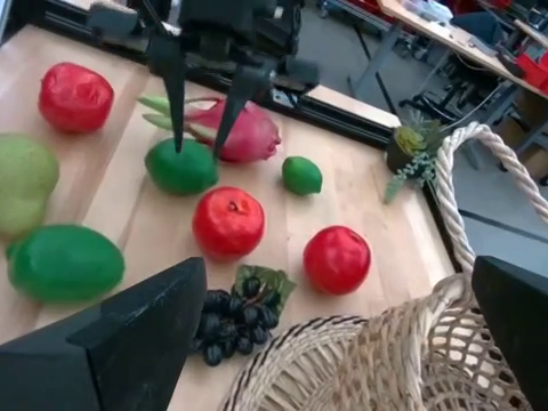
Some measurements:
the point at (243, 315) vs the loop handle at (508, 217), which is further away The loop handle at (508, 217)
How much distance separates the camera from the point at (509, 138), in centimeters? About 310.0 cm
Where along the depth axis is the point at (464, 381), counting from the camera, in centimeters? About 41.9 cm
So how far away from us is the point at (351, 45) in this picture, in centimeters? About 366.5 cm
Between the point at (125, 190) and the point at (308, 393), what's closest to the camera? The point at (308, 393)
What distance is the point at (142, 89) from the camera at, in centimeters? About 58.2 cm
